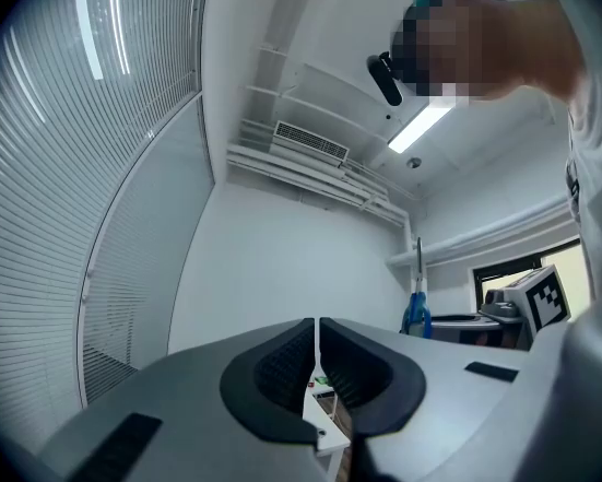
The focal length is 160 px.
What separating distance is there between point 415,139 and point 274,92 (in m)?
1.43

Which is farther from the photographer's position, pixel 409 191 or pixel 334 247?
pixel 409 191

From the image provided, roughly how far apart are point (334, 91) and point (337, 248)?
1.99 meters

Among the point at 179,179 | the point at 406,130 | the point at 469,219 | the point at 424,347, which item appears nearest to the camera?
the point at 424,347

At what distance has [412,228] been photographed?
7.662ft

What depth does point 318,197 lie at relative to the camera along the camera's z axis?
243.9 cm

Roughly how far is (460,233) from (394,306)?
1456 millimetres

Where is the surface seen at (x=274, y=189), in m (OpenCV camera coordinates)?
(-0.372, -0.718, 2.252)

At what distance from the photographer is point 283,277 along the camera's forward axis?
1.91 metres

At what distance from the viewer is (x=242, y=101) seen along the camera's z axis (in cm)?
145.3

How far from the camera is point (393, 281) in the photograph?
239.7 cm

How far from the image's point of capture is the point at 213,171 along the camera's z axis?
1491mm

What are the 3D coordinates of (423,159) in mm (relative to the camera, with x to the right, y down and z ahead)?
(1733, -1195, 1851)

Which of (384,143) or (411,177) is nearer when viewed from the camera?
(384,143)

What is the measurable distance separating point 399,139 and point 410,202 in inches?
61.20

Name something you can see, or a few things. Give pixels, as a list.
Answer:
- scissors (416, 303)

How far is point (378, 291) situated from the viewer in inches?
88.18

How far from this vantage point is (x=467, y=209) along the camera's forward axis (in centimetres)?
156.4
